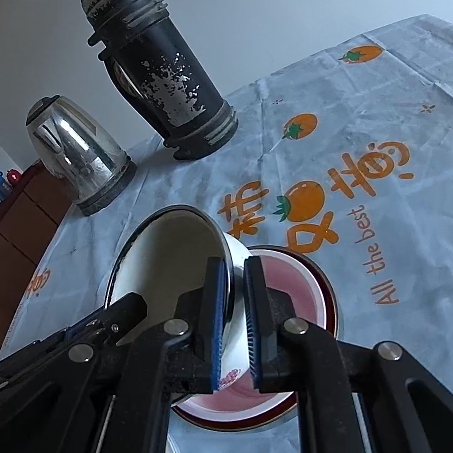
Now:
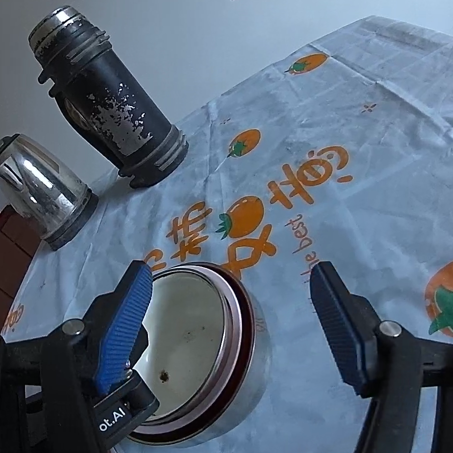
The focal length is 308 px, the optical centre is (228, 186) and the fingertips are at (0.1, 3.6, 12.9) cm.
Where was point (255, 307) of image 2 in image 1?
[336, 294]
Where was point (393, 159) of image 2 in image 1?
[451, 163]
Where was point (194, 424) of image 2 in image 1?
[267, 414]
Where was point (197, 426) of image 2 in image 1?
[270, 416]
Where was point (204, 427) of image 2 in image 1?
[277, 415]
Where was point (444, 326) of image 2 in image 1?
out of view
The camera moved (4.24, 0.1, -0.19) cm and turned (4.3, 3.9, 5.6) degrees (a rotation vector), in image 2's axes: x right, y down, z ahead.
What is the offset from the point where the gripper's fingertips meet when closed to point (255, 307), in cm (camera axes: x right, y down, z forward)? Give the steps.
Same point in image 1: (336, 294)
Lens distortion: too large to triangulate
Estimated depth ≈ 16.2 cm
Right of the camera ≈ 1.5 cm
Down from the camera ≈ 6.8 cm
From the fingertips = (right, down, depth) − fingertips = (1.5, 6.8, 16.2) − (0.1, 3.6, 12.9) = (1.4, 3.2, 3.3) cm
Would closing now pinch that exact spot? no
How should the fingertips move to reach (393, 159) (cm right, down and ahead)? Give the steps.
Same point in image 1: (451, 163)
Lens distortion: too large to triangulate
Estimated depth ≈ 25.5 cm
Right of the camera ≈ 15.2 cm
Down from the camera ≈ -2.4 cm
From the fingertips = (right, down, depth) − fingertips = (15.2, -2.4, 25.5) − (0.1, 3.6, 12.9) = (15.1, -6.0, 12.6) cm
Would closing now pinch that exact spot? no
